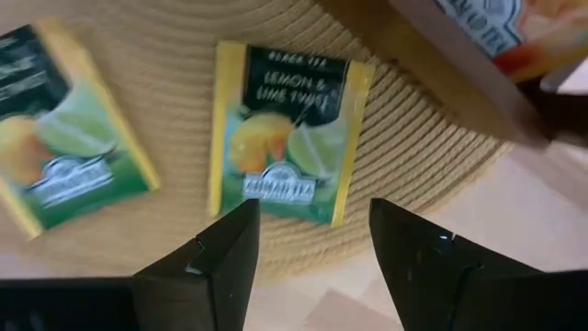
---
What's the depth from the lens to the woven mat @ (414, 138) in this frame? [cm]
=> ~14.1 cm
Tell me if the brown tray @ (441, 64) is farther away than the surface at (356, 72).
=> No
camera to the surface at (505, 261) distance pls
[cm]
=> ~6.5 cm
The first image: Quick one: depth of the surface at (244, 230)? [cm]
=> ~8.1 cm
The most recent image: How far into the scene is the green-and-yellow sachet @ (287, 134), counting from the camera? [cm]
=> ~13.3 cm
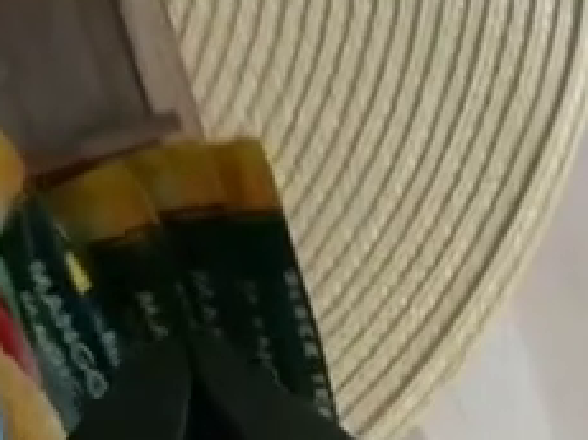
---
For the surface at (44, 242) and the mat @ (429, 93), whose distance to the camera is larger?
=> The mat @ (429, 93)
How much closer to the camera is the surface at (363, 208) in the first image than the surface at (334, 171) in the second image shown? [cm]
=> 5.2 cm
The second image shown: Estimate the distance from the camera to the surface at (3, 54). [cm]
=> ~18.1 cm
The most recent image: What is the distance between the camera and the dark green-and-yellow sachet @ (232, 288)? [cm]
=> ~12.7 cm
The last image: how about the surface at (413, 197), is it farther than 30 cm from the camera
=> No
